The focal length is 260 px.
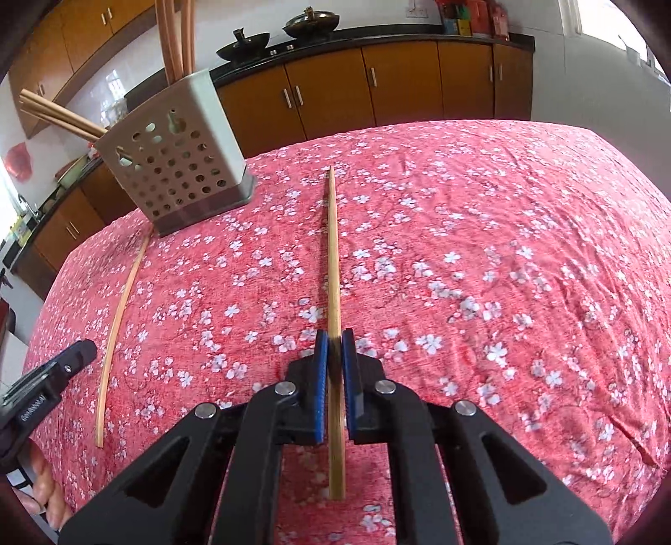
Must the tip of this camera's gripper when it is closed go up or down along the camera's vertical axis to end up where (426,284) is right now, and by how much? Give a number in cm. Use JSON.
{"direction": "up", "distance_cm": 3.0}

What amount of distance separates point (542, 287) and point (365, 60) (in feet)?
4.258

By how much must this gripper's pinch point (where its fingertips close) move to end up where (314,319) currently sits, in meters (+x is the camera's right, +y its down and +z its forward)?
(-0.013, -0.010, 0.015)

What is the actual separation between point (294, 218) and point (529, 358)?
193 millimetres

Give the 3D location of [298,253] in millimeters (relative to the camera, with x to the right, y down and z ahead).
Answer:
(-26, -14, 181)

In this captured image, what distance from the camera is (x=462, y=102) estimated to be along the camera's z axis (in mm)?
1105

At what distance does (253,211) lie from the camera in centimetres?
23.2

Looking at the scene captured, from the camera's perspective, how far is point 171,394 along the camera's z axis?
12.7cm

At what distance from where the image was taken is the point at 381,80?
3.312ft

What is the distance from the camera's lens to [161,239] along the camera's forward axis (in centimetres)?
25.0

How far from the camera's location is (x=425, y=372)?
0.366 ft

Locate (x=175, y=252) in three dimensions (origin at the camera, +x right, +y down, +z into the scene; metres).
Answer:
(-0.158, -0.020, 0.222)

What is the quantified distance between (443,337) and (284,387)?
0.272 ft

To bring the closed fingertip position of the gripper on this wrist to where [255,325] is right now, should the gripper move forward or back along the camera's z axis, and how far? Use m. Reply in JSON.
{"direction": "forward", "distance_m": 0.020}

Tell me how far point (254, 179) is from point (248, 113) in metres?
1.084

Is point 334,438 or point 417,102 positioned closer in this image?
point 334,438

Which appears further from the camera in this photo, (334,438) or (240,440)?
(334,438)

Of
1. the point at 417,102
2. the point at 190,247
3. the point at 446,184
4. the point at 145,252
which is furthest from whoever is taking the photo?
the point at 417,102

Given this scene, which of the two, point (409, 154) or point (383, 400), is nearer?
point (383, 400)

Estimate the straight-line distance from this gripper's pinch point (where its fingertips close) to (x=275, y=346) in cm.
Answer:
3.5

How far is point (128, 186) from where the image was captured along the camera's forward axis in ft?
0.639

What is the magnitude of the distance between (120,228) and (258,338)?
0.374 m

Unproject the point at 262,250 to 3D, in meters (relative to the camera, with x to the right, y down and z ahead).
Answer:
(-0.055, -0.017, 0.191)

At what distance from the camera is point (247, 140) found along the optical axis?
1.161m

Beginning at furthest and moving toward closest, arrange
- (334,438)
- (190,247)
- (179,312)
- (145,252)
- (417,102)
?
1. (417,102)
2. (145,252)
3. (190,247)
4. (179,312)
5. (334,438)

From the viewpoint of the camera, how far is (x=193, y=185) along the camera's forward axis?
21.6 cm

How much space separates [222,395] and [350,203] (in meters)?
0.167
